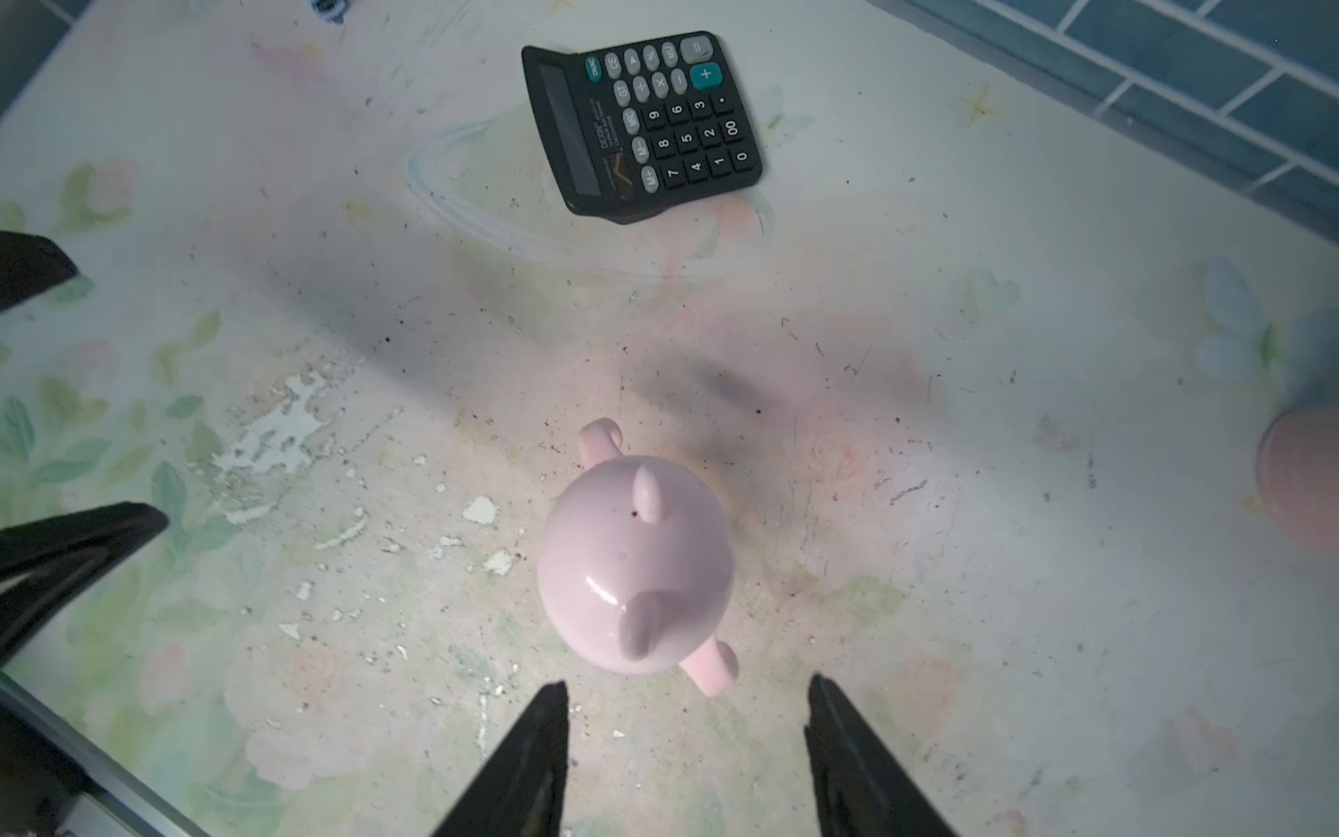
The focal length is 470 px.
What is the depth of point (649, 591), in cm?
15.8
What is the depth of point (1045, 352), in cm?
33.4
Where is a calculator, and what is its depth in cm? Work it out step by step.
Location: (648, 137)
Edge pixels: (619, 45), (670, 206)
Apparent size = sqrt((670 - 619)**2 + (206 - 45)**2) = 169 px
Real size ~ 12.2 cm
Depth = focal length * real size / apparent size = 470 * 12.2 / 169 = 33.9 cm
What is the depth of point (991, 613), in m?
0.308
